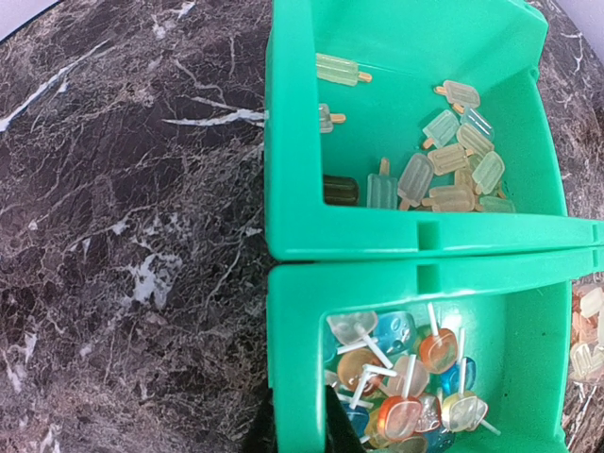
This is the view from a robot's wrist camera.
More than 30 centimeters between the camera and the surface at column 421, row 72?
No.
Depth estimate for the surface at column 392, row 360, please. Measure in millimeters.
Around 136 millimeters.
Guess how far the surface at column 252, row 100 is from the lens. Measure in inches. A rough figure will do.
Around 7 inches.
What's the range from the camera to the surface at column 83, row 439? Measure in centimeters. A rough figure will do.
Around 14 centimeters.
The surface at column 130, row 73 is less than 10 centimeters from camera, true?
No.
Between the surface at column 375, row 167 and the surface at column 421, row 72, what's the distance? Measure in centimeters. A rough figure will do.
Around 7 centimeters.
